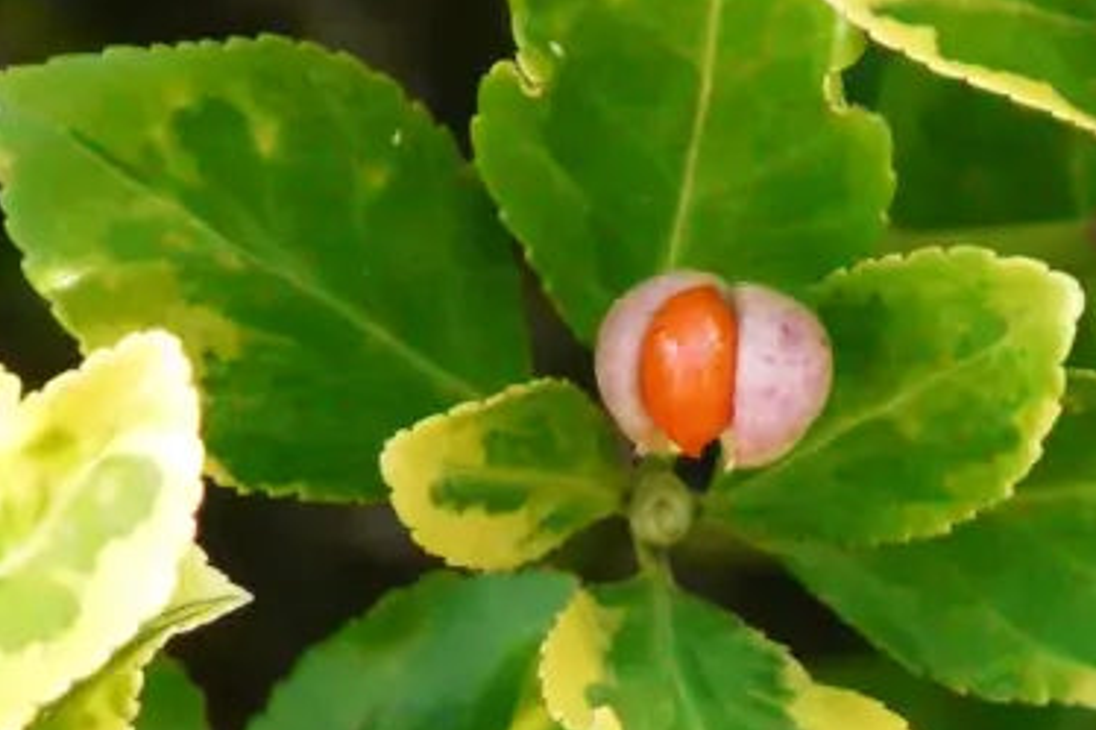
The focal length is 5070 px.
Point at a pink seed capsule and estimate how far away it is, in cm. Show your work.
Position in the image: (713, 367)
Opposite edges: (593, 350), (833, 382)
Apparent span = sqrt((833 - 593)^2 + (382 - 350)^2) = 242 px
Actual span ≈ 1.1 cm
Distance = focal length * actual span / apparent span = 5070 * 1.1 / 242 = 23.0 cm
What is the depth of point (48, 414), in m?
0.202
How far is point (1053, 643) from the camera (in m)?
0.229
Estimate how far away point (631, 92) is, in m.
0.225
